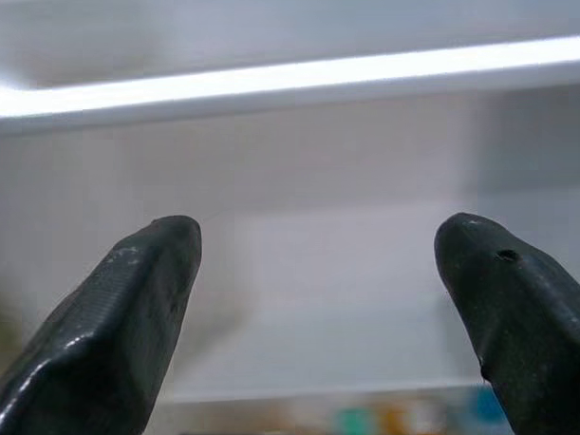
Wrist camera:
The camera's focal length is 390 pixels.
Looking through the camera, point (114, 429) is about 63 millimetres away.
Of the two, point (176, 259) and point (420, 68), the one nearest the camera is point (176, 259).
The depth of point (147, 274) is 68 millimetres.
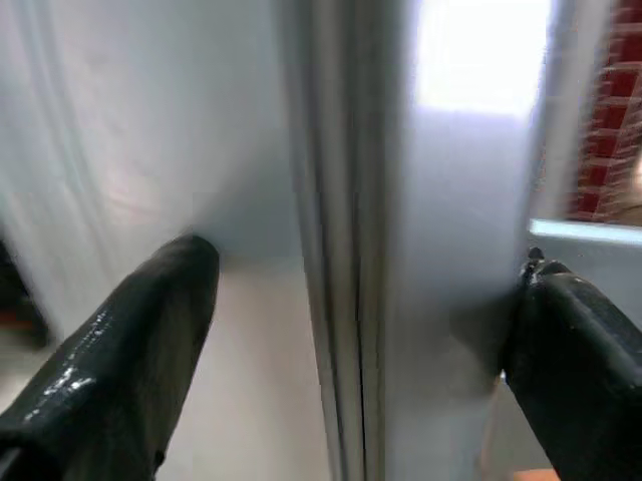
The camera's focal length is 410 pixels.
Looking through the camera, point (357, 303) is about 88 millimetres away.
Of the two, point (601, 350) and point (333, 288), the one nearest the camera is point (601, 350).
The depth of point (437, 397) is 90 millimetres.
